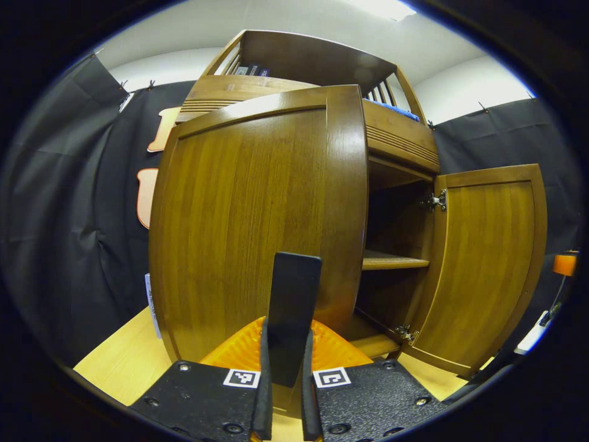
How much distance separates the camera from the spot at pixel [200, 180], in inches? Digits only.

6.7

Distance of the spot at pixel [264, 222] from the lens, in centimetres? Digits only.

14.7

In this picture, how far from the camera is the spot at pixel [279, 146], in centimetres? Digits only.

14.7

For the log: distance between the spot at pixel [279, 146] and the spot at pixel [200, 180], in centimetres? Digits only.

8.6

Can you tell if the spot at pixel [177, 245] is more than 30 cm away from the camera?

No.

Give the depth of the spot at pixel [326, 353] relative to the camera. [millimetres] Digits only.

74

